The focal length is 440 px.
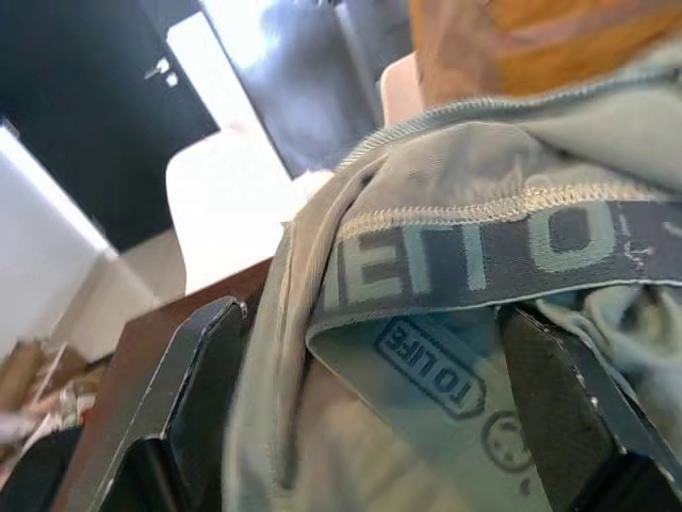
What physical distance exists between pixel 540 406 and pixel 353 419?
0.130 feet

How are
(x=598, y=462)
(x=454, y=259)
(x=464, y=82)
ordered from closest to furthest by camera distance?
(x=598, y=462)
(x=454, y=259)
(x=464, y=82)

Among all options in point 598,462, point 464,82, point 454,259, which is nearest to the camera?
point 598,462

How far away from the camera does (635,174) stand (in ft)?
0.308

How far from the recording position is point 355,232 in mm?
99

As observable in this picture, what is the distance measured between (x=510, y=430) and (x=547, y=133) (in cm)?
7.0

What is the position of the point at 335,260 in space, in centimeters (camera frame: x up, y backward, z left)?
(-0.1, -9.9, 0.2)

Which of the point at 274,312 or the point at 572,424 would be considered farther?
the point at 274,312

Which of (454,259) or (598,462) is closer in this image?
(598,462)

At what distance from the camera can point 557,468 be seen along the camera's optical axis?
0.255ft

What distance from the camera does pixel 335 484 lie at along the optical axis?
0.304 ft

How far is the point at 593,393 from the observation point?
0.239 ft

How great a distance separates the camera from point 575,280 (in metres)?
0.088

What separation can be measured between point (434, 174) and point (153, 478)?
82 mm

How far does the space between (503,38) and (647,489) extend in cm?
28.6

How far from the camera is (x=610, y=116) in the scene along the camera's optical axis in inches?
3.94

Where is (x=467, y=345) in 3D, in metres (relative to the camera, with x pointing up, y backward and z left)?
(-0.021, -0.101, -0.028)

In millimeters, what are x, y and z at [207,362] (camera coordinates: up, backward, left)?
(-21, -85, 27)

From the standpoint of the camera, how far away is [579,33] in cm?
26.1

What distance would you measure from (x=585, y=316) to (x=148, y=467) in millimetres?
83

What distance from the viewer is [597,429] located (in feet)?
0.229

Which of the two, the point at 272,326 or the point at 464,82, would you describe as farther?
the point at 464,82
